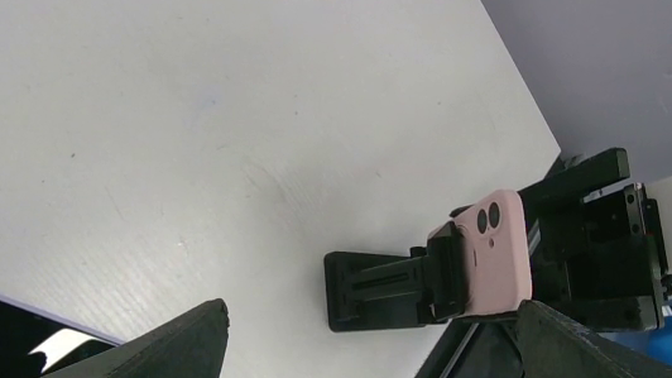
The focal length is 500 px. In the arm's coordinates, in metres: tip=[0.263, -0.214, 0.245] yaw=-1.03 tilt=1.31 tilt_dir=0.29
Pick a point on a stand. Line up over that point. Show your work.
Stand: at (372, 292)
Going straight down, the gripper lands at: (129, 367)
Gap right in the picture ≈ 0.157 m
Gap up in the picture ≈ 0.064 m
Picture right, in the arm's axes = (cos(yaw), sin(yaw)) = (cos(-1.03), sin(-1.03)) = (0.515, -0.857)
Picture up, in the arm's axes = (-sin(yaw), cos(yaw)) = (0.857, 0.515)
Move = gap right · picture right + gap up · picture up = 0.157 · (0.515, -0.857) + 0.064 · (0.857, 0.515) = (0.136, -0.102) m
Goal = tip + move = (0.263, -0.214) + (0.136, -0.102) = (0.399, -0.316) m
Length of the move = √(0.136² + (-0.102)²) = 0.170 m
Lined up before moving (within 0.02 m)? 0.170 ≥ 0.02, so no
